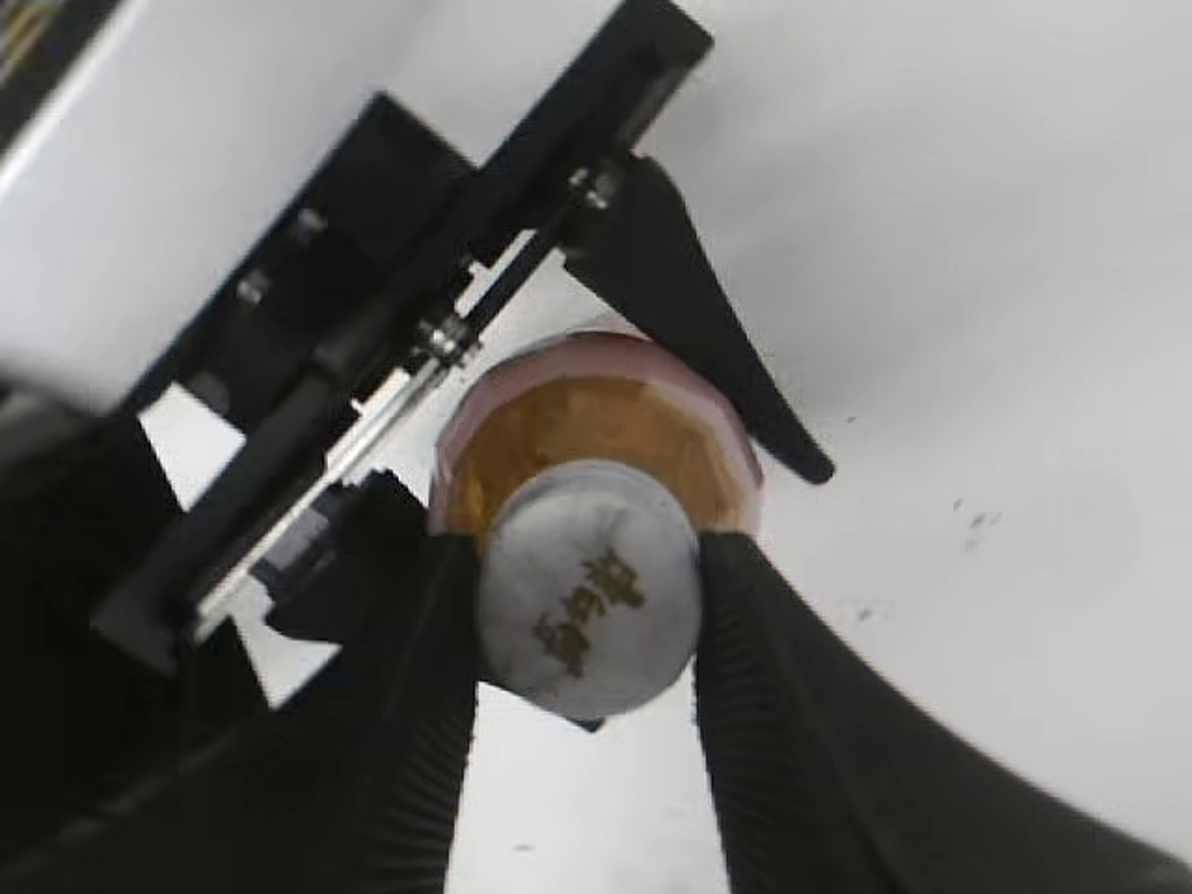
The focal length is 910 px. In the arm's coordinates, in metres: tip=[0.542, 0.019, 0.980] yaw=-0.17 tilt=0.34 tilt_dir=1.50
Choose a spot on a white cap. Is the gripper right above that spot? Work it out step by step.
White cap: pixel (587, 587)
Going straight down, the gripper lands at: (591, 603)
Offset right in the picture ≈ 0.000 m
Offset up in the picture ≈ 0.007 m
Picture right, in the arm's axes = (cos(yaw), sin(yaw)) = (cos(-0.17), sin(-0.17)) = (0.986, -0.169)
Picture up, in the arm's axes = (-sin(yaw), cos(yaw)) = (0.169, 0.986)
Move = offset right × picture right + offset up × picture up = 0.000 × (0.986, -0.169) + 0.007 × (0.169, 0.986) = (0.001, 0.007) m
New position = tip + move = (0.542, 0.019) + (0.001, 0.007) = (0.543, 0.026) m
Length of the move = √(0.001² + 0.007²) = 0.007 m
Lined up (within 0.02 m)? 0.007 < 0.02, so yes
